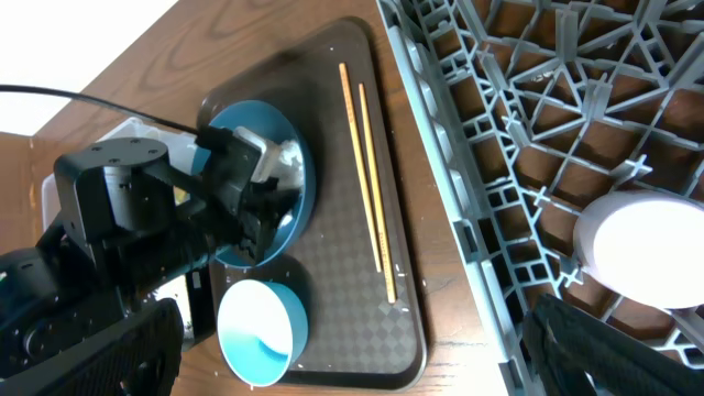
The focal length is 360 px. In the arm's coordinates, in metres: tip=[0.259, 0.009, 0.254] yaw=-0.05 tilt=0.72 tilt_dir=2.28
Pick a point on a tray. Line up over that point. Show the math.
Tray: pixel (365, 352)
Going straight down, the gripper lands at: (485, 262)
Error right in the image ≈ -0.140 m
Error up in the image ≈ -0.113 m
Image right, in the arm's axes = (cos(yaw), sin(yaw)) = (cos(-0.05), sin(-0.05)) = (0.999, -0.050)
Image up, in the arm's axes = (-sin(yaw), cos(yaw)) = (0.050, 0.999)
Move = error right × image right + error up × image up = -0.140 × (0.999, -0.050) + (-0.113) × (0.050, 0.999) = (-0.146, -0.106) m
Goal = tip + move = (0.259, 0.009) + (-0.146, -0.106) = (0.113, -0.097) m
Length of the move = √((-0.146)² + (-0.106)²) = 0.180 m
Lined up to begin with (within 0.02 m)? 0.180 ≥ 0.02, so no
